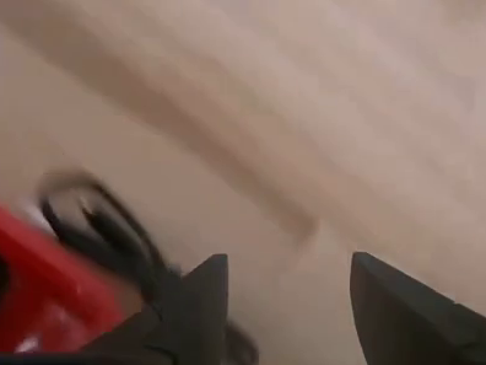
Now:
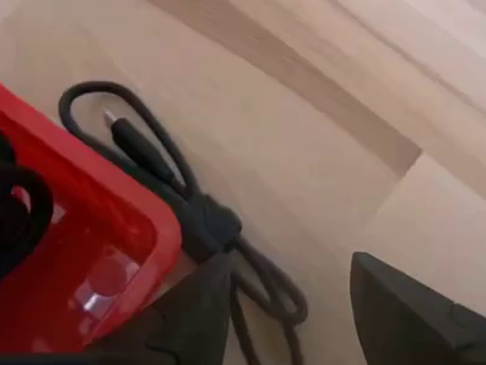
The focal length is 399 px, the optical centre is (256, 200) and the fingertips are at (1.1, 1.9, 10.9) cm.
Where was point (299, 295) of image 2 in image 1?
[252, 346]
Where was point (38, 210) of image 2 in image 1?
[1, 284]
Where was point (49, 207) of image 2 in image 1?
[7, 282]
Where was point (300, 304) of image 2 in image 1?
[252, 354]
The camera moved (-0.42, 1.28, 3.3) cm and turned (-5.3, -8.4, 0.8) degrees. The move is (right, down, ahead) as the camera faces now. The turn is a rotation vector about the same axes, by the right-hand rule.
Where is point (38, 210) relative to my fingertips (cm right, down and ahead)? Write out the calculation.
Match in image 1: (1, 284)
Lens distortion: small
With the camera's turn undone = (1, 284) rotated by (5.3, 8.4, -0.8) degrees = (81, 244)
Parallax in x = 81 - 38 = 43 px
Pixels from centre = 81 - 256 = -175 px
Depth = (focal length · move right - pixels from centre · move ahead) / parallax = (399 · (-0.42) - (-175) · 3.3) / 43 = (-167.58 - (-577.5)) / 43 = 409.92 / 43 = 9.5 cm
Right of the camera = (x - centre x) · depth / focal length = (38 - 256) · 9.5 / 399 = -5.2 cm
Down from the camera = (y - centre y) · depth / focal length = (210 - 200) · 9.5 / 399 = 0.2 cm
From the fingertips = (right, down, depth) - fingertips = (-5.2, 0.2, 9.5) - (1.1, 1.9, 10.9) = (-6.3, -1.7, -1.4) cm
Between the fingers? no
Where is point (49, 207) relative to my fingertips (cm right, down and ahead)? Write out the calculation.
Match in image 1: (7, 282)
Lens distortion: small
With the camera's turn undone = (7, 282) rotated by (5.3, 8.4, -0.8) degrees = (86, 242)
Parallax in x = 86 - 49 = 37 px
Pixels from centre = 86 - 256 = -170 px
Depth = (focal length · move right - pixels from centre · move ahead) / parallax = (399 · (-0.42) - (-170) · 3.3) / 37 = (-167.58 - (-561)) / 37 = 393.42 / 37 = 10.6 cm
Right of the camera = (x - centre x) · depth / focal length = (49 - 256) · 10.6 / 399 = -5.5 cm
Down from the camera = (y - centre y) · depth / focal length = (207 - 200) · 10.6 / 399 = 0.2 cm
From the fingertips = (right, down, depth) - fingertips = (-5.5, 0.2, 10.6) - (1.1, 1.9, 10.9) = (-6.6, -1.7, -0.3) cm
Between the fingers? no
